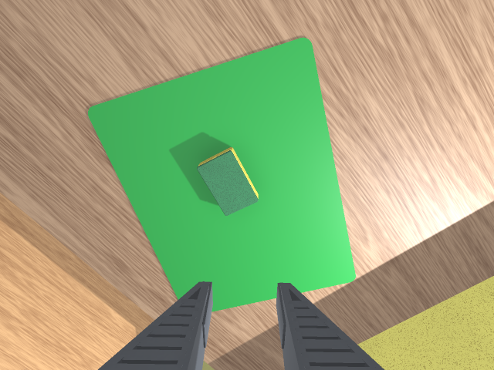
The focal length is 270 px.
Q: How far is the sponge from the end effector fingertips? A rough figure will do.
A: 0.31 meters
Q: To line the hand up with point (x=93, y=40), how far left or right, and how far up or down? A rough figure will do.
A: 0.21 meters left, 0.13 meters up
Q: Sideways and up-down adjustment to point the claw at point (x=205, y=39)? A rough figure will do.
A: 0.06 meters left, 0.13 meters up
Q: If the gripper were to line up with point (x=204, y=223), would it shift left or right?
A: left
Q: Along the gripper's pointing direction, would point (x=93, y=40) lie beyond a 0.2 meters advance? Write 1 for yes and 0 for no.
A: 1
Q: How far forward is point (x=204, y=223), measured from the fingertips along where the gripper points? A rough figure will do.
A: 0.33 meters
